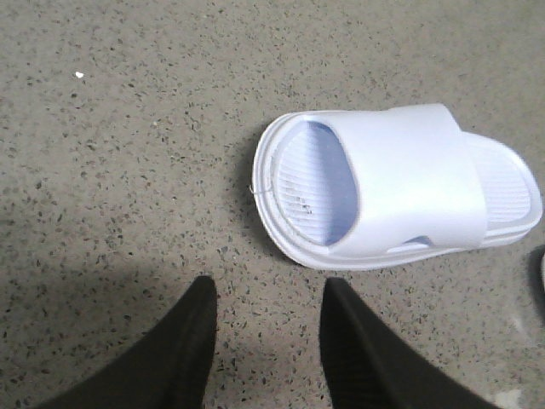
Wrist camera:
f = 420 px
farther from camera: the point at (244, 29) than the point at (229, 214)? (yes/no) Yes
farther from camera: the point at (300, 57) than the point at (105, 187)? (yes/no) Yes
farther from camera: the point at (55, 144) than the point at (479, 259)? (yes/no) No
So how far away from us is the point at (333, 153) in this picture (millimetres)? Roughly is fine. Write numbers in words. Two hundred forty-one millimetres
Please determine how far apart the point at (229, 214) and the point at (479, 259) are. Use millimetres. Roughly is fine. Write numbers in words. One hundred ninety-three millimetres
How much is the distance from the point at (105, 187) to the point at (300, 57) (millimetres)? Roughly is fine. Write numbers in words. One hundred sixty-six millimetres
